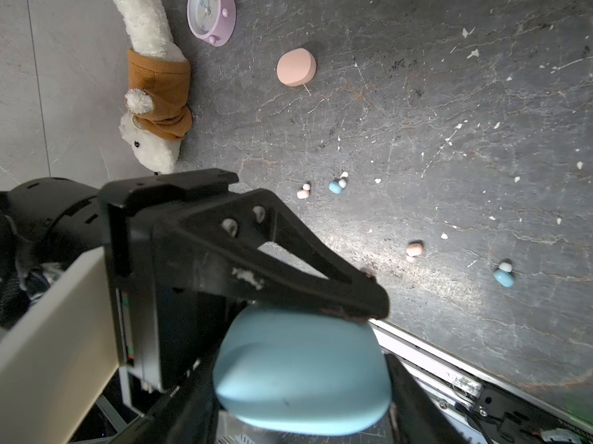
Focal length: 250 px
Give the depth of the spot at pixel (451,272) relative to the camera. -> 33.3 cm
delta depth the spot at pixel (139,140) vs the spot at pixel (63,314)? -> 41.0 cm
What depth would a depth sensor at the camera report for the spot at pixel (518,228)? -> 28.9 cm
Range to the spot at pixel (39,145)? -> 50.5 cm
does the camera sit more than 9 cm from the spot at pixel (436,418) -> no
